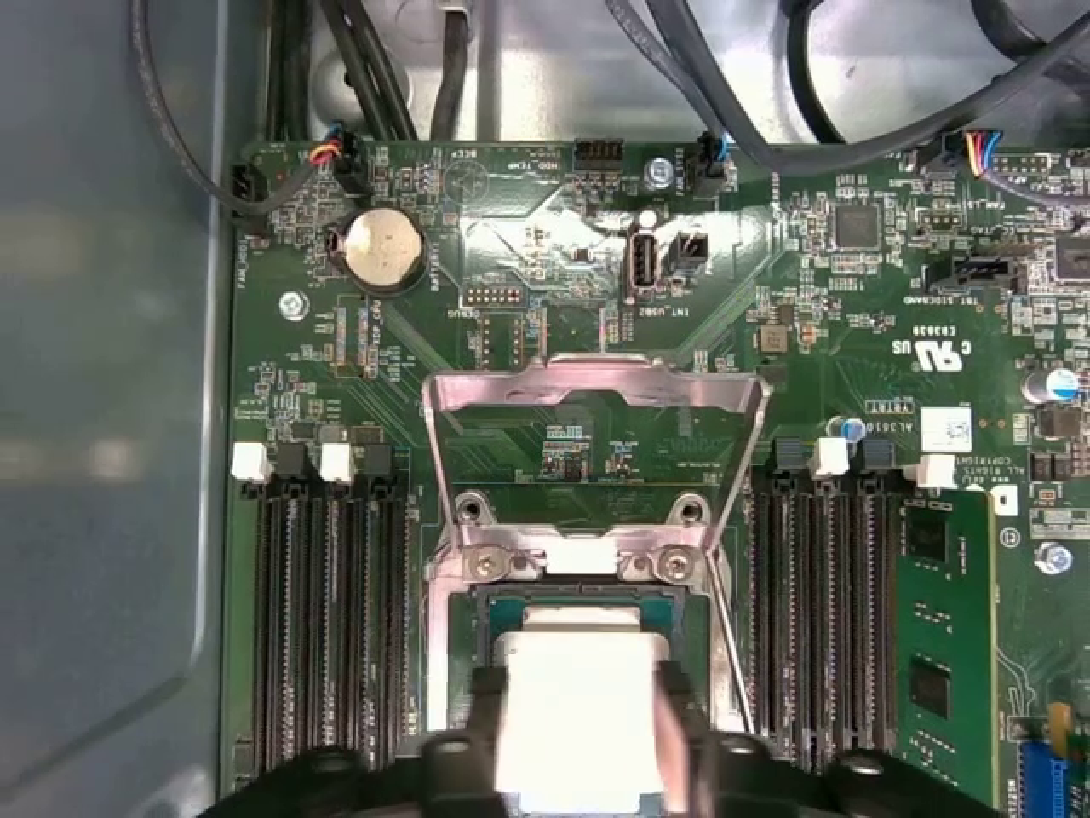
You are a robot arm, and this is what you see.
**Tell me the width of the chip at pixel (x=857, y=220) in the real world. [m] A rough figure will do. Leave out the unit.**
0.01

**Estimate the distance from the camera to the chip at pixel (x=857, y=220). [m] A rough figure will do. Leave out the unit.**
0.18

